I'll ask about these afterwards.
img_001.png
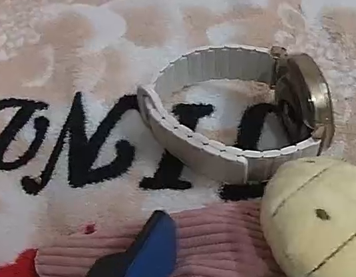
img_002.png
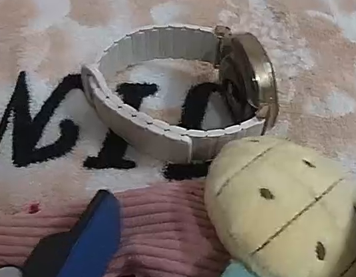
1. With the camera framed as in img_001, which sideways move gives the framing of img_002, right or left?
right
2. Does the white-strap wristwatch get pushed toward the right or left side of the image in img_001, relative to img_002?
right
